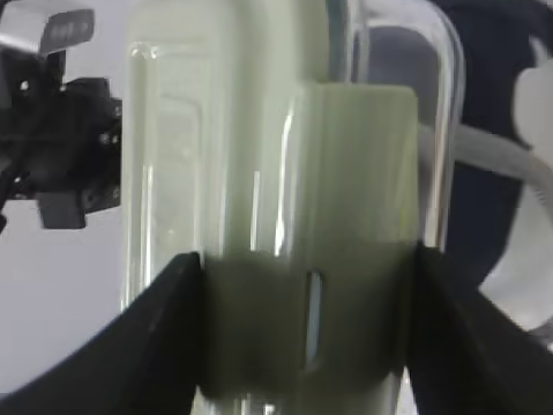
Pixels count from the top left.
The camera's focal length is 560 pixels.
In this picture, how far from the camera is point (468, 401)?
0.083 m or so.

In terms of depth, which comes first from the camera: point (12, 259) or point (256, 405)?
The closer one is point (256, 405).

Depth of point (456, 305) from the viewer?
About 0.092 m.

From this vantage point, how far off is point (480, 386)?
I'd say 0.077 m.

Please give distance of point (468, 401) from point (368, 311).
It comes to 0.024 m.

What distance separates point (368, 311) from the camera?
Approximately 0.101 m.

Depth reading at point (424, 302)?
Close to 0.104 m.

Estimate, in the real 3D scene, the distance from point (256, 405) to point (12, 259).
Close to 0.816 m.

